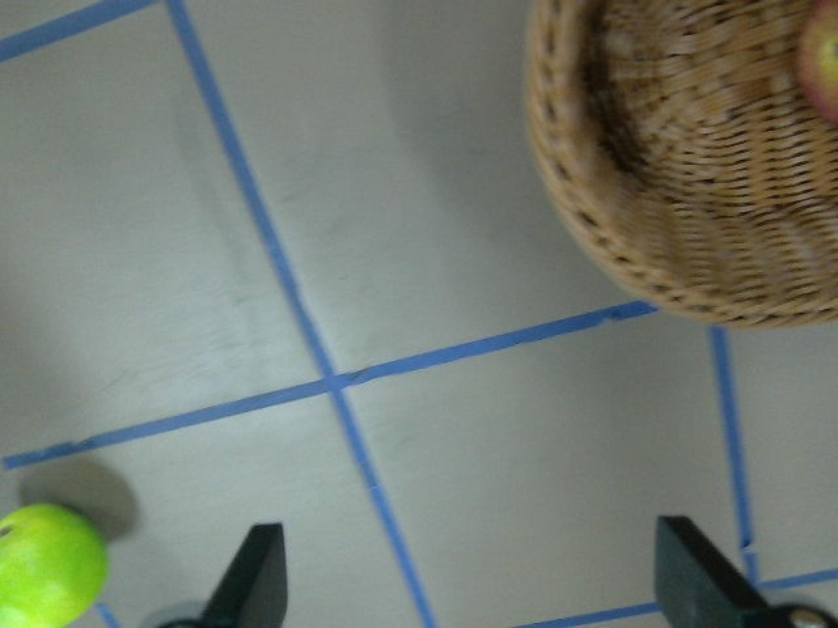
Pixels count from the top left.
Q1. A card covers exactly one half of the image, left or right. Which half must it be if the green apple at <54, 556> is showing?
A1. right

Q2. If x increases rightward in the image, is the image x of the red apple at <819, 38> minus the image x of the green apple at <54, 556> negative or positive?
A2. positive

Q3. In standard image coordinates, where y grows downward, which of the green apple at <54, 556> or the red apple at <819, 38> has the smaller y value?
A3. the red apple

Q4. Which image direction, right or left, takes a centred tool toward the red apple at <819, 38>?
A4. right

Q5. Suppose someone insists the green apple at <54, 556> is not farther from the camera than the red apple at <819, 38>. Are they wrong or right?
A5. wrong

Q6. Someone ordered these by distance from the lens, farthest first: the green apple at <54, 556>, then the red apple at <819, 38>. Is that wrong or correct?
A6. correct

